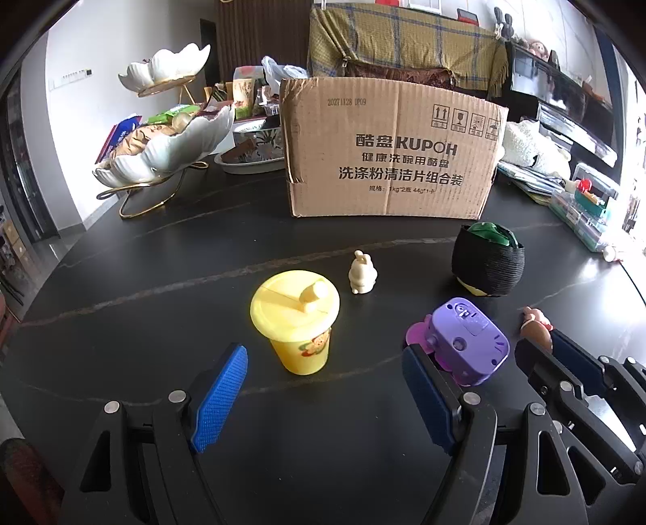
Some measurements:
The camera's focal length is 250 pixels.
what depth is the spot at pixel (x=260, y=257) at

227 mm

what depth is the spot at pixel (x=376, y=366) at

150 mm

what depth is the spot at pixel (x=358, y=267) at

176 mm

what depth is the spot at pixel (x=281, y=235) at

250 mm

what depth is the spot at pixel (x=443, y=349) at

134 mm

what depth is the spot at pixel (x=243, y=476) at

101 mm

